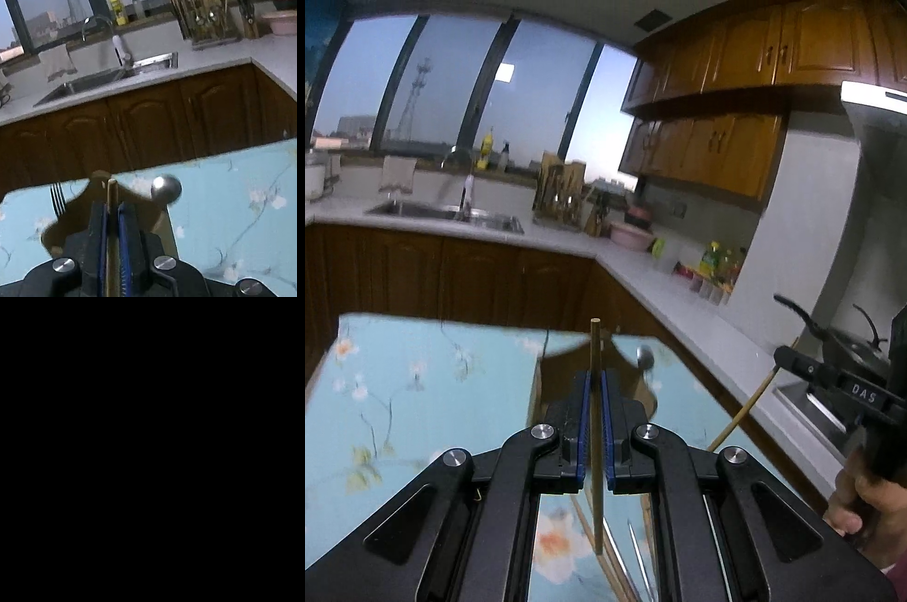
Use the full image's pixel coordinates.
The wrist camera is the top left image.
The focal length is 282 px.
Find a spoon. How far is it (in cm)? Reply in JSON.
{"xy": [167, 187], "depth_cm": 31.0}
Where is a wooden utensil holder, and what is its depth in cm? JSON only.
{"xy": [99, 184], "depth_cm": 33.3}
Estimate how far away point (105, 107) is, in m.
1.376
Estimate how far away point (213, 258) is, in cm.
36.4
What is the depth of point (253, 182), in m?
0.477
